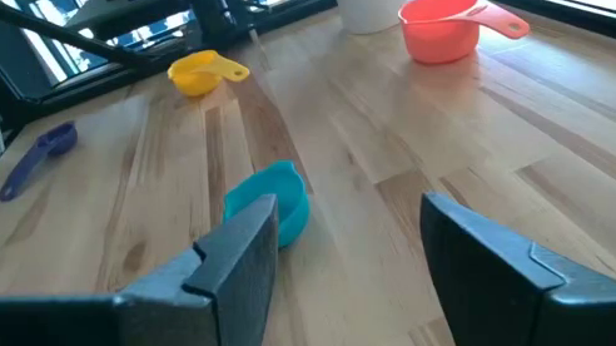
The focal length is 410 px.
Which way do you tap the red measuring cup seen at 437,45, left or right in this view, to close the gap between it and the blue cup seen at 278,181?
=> left
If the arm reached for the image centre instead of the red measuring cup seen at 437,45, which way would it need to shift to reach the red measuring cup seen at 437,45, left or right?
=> right
